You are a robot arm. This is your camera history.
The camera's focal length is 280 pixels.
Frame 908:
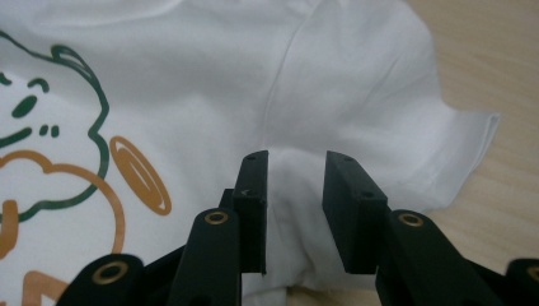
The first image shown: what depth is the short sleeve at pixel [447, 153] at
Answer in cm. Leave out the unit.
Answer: 11.9
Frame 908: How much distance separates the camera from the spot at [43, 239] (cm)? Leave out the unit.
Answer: 11.0
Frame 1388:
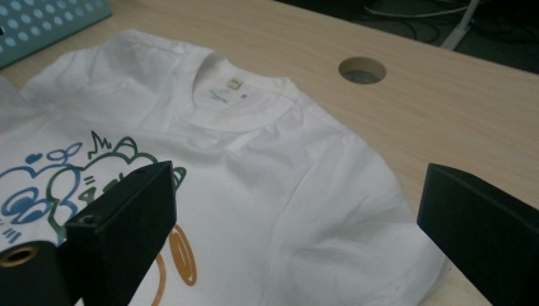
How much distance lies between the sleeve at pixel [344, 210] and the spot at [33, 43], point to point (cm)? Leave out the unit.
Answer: 42.8
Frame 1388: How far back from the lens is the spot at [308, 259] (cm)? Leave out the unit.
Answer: 17.4
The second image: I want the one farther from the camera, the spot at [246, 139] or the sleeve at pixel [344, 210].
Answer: spot at [246, 139]
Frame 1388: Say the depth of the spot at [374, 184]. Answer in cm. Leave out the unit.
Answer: 17.8
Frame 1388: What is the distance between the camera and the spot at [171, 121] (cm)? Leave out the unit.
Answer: 25.9
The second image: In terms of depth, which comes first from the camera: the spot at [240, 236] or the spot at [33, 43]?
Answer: spot at [240, 236]
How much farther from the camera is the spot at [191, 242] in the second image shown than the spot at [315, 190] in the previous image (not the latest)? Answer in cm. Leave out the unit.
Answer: 7.8
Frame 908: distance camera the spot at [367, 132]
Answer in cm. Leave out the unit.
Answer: 12.3
